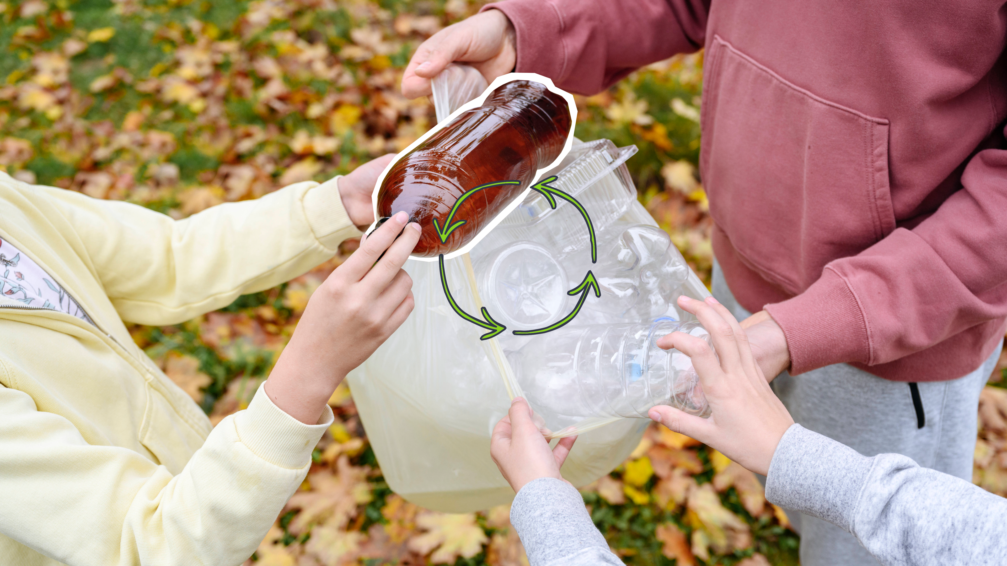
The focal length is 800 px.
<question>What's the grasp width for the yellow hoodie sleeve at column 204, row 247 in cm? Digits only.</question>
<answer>11.0</answer>
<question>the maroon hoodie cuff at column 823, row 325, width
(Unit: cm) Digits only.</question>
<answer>8.8</answer>
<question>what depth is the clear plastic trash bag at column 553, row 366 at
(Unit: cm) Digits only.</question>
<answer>79.9</answer>
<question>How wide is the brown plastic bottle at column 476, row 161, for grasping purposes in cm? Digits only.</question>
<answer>9.1</answer>
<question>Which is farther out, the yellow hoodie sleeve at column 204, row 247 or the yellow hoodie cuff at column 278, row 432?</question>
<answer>yellow hoodie sleeve</answer>
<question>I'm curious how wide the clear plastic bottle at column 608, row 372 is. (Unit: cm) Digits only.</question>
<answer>9.0</answer>
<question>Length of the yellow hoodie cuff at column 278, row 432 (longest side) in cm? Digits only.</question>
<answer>7.4</answer>
